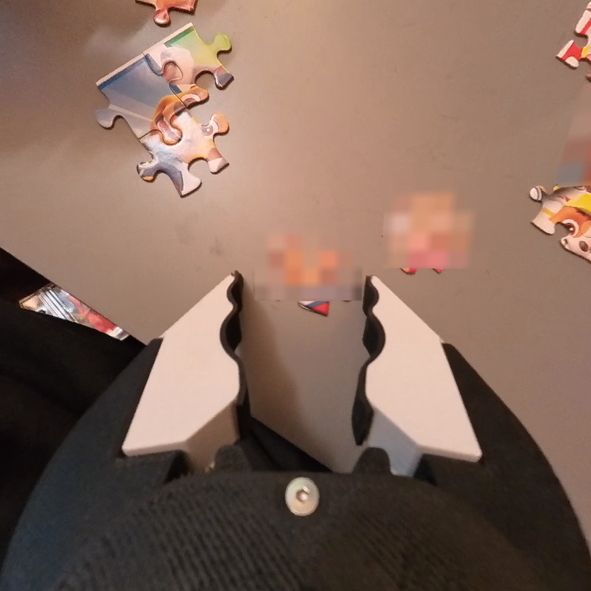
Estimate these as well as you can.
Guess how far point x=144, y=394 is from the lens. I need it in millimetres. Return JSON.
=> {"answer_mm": 73}
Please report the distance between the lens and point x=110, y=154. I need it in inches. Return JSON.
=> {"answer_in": 6.3}
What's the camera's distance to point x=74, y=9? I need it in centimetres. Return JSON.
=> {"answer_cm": 16.4}
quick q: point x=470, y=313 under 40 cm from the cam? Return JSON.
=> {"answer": true}
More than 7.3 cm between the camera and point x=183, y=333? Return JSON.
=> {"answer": true}
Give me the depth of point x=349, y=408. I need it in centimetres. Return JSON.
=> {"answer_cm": 15.3}
